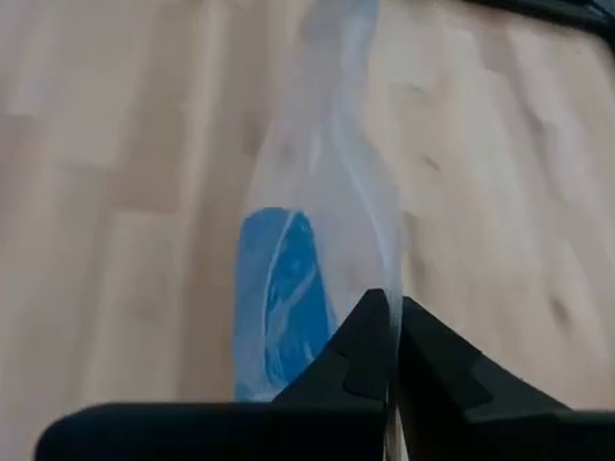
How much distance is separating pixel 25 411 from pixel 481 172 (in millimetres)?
395

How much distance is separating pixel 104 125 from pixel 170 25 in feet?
0.422

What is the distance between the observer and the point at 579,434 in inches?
1.33

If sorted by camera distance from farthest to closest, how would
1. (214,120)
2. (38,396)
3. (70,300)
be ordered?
(214,120)
(70,300)
(38,396)

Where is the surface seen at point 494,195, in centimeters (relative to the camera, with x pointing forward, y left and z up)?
(40.3, -17.8, 3.4)

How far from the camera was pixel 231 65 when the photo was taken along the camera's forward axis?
0.407m

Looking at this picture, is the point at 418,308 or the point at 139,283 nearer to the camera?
the point at 418,308

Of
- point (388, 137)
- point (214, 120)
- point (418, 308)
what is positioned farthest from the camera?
point (388, 137)

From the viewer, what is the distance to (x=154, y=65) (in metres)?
0.388

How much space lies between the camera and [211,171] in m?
0.352

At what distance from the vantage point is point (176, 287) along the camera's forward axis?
0.999 feet

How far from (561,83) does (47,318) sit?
1.879 feet

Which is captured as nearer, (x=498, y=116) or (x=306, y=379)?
(x=306, y=379)

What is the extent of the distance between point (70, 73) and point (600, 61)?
619 millimetres

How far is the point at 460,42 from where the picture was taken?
501mm

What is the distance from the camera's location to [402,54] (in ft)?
1.532

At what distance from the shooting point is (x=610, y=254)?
40.1 centimetres

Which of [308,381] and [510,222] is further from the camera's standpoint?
[510,222]

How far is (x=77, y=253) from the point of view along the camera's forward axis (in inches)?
11.89

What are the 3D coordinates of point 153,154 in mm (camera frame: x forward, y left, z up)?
(348, 117, 58)

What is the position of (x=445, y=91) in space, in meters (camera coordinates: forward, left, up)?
(0.455, -0.147, 0.148)

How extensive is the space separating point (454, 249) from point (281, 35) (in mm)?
269

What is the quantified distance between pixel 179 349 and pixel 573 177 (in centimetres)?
41.6
